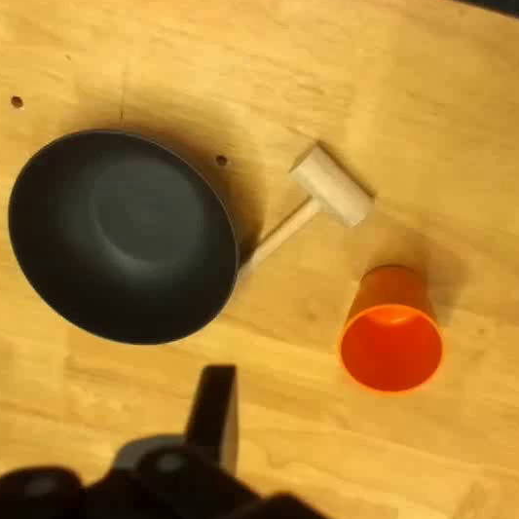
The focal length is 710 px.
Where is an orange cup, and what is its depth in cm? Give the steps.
Position in the image: (389, 346)
Endpoints: (375, 390), (417, 274)
Apparent size = √((417 - 375)² + (390 - 274)²) = 123 px
True size ≈ 9.5 cm
Depth = focal length × true size / apparent size = 710 × 9.5 / 123 = 54.8 cm
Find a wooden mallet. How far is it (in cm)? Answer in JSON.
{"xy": [338, 195], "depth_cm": 51.9}
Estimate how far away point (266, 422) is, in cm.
67.5
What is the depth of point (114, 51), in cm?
51.5
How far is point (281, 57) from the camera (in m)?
0.502
